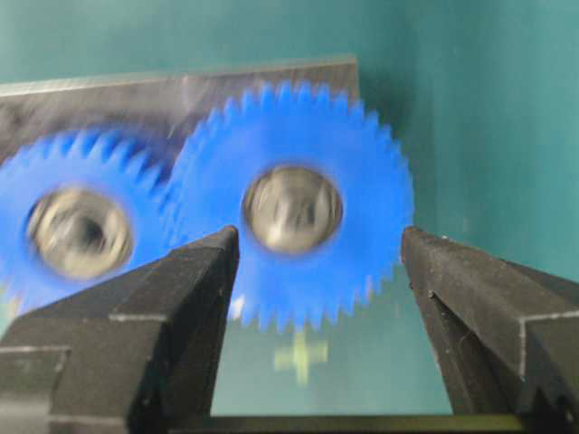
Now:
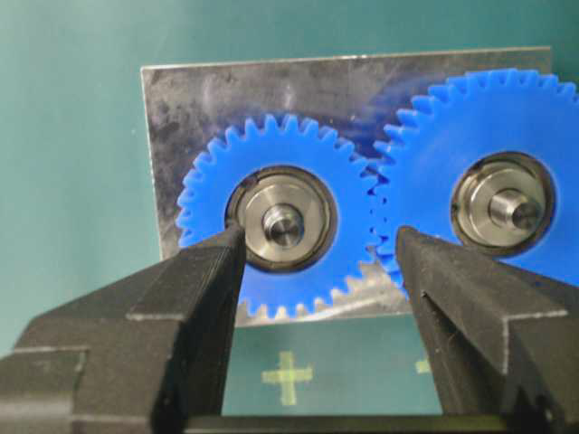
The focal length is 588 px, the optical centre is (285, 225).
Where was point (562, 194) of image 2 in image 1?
[348, 197]
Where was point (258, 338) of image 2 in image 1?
hidden
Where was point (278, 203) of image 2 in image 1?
[72, 219]
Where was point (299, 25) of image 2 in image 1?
[125, 49]
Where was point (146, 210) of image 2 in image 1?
out of view
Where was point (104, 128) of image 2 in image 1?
out of view
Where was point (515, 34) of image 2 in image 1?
[335, 49]
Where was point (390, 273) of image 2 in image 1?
hidden
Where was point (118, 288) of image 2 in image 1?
on the gripper
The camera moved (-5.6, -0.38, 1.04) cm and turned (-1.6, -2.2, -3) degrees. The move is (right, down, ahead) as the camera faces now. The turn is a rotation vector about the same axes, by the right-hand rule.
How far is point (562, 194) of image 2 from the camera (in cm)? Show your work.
In image 1: (348, 197)
Lens distortion: small
Without the rotation = (348, 197) rotated by (1.6, 2.2, 3) degrees = (373, 184)
Disparity in x = 373 - 562 = -189 px
Pixels from centre = 373 - 285 = 88 px
Depth = (focal length × move right - pixels from centre × move ahead) / disparity = (588 × (-5.6) - 88 × 1.04) / (-189) = (-3292.8 - 91.52) / (-189) = -3384.32 / (-189) = 17.9 cm
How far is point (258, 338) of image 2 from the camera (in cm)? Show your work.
In image 1: hidden, so can't triangulate
Depth ≈ 25.8 cm
